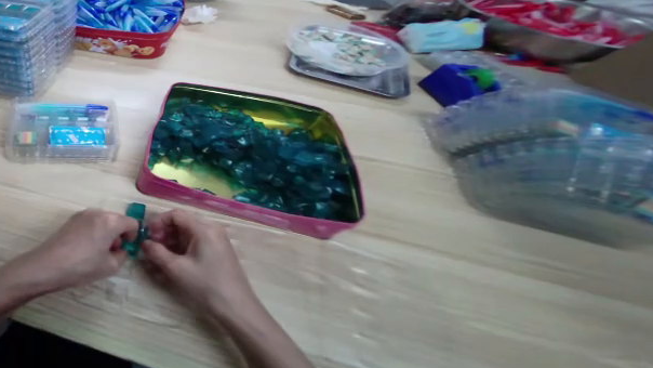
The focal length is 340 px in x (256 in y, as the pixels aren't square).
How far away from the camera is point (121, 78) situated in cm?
53.0

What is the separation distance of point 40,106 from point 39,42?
0.12m

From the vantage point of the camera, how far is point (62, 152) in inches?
14.35

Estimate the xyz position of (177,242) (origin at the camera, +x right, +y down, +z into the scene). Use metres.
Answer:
(-0.131, 0.093, 0.387)

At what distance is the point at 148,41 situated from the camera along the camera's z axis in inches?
22.05

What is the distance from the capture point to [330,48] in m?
0.87

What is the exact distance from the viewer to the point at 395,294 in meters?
0.52

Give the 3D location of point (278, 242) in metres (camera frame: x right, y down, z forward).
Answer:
(-0.046, 0.093, 0.485)

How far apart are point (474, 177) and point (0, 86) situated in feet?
2.32

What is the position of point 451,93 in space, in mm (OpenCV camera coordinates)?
(218, -228, 879)

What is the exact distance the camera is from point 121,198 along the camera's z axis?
0.40m

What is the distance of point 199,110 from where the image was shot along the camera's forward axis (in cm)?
51.9

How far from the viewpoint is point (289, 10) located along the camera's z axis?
3.344 feet

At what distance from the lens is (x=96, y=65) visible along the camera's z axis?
0.53 m
